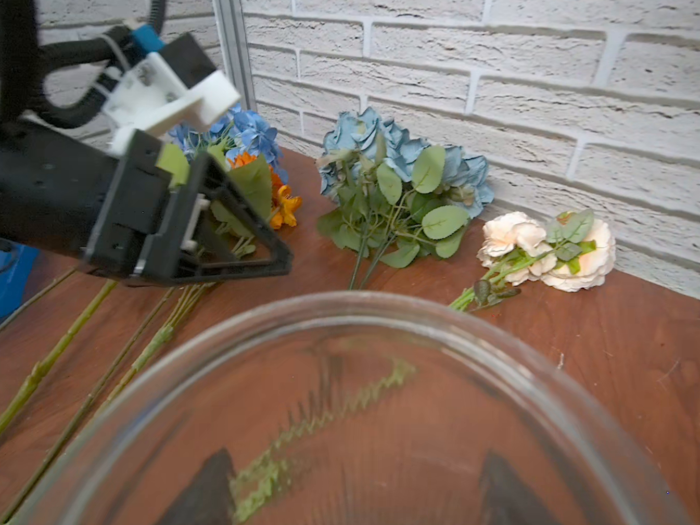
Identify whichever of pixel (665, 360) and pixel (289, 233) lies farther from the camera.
Pixel (289, 233) is farther.
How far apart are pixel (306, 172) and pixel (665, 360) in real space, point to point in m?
About 0.509 m.
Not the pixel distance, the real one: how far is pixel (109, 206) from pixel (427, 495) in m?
Estimated: 0.167 m.
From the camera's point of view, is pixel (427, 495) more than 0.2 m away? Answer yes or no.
no
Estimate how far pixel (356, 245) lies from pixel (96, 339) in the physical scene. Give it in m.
Just about 0.260 m.
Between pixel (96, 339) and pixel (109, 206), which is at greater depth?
That's pixel (96, 339).
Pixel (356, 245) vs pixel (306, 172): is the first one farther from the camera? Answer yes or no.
no
